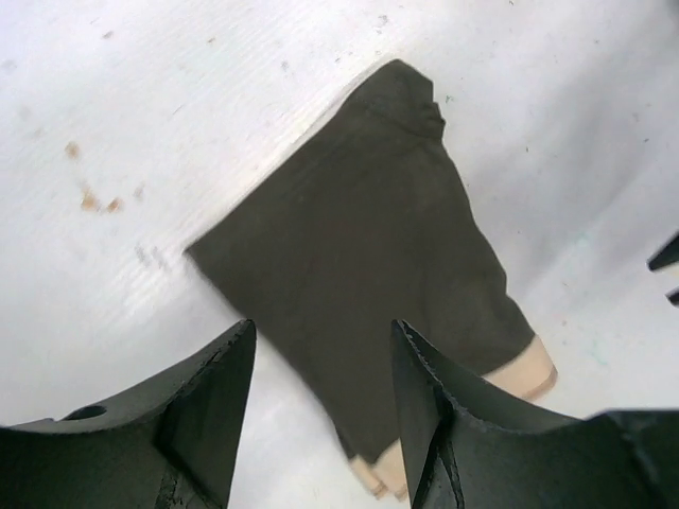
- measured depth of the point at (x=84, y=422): 2.4in
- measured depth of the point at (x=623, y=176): 12.3in
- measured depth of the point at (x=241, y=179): 9.9in
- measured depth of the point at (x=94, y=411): 2.8in
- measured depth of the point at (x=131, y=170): 9.4in
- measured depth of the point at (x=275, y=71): 10.0in
